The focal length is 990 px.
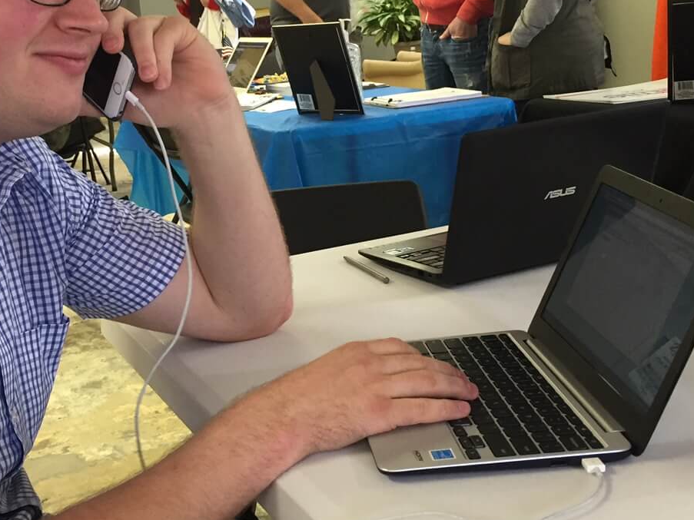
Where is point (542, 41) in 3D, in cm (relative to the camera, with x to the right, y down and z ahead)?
(68, -77, 347)

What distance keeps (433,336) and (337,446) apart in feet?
1.04

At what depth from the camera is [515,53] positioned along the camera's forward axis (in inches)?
138

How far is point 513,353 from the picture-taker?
1.09 m

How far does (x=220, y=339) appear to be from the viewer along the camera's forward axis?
1273mm

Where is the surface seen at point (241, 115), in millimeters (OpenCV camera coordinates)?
(-149, -205, 1387)

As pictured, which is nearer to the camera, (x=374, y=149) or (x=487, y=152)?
(x=487, y=152)

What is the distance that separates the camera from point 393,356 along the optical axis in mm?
1013

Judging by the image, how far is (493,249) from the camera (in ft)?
4.50

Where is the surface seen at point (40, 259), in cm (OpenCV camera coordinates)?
(-37, 0, 119)

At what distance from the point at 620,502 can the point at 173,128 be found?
0.80 meters

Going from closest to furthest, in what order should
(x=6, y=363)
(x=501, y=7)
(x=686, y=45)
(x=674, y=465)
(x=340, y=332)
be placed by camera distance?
(x=674, y=465)
(x=6, y=363)
(x=340, y=332)
(x=686, y=45)
(x=501, y=7)

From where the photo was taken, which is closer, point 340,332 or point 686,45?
point 340,332

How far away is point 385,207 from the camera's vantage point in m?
2.05

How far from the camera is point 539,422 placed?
925mm

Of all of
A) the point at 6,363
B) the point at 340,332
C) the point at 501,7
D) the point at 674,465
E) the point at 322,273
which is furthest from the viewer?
the point at 501,7

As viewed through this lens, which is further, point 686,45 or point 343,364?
point 686,45

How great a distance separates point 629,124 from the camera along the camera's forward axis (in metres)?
1.43

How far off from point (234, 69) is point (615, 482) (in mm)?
3551

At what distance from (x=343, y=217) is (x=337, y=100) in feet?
3.67

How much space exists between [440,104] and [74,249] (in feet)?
6.99

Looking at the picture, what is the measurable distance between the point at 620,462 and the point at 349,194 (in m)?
1.23

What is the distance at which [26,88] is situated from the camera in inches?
39.6
